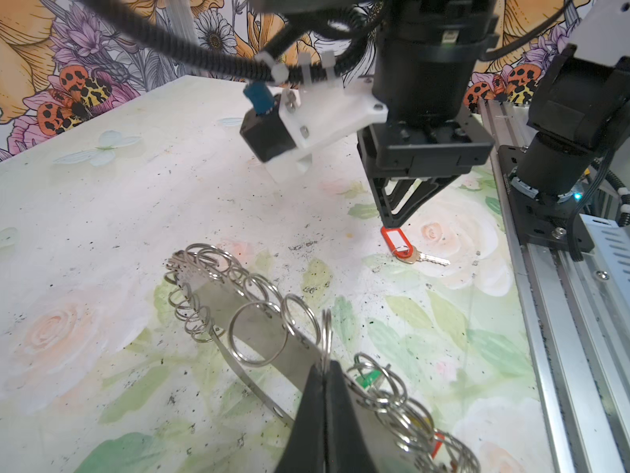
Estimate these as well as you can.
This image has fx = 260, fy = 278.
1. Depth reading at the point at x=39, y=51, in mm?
about 455 mm
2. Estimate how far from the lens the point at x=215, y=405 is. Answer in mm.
about 194 mm
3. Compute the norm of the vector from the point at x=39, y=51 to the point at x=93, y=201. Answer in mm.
about 324 mm
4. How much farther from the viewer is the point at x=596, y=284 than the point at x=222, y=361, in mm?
about 35 mm
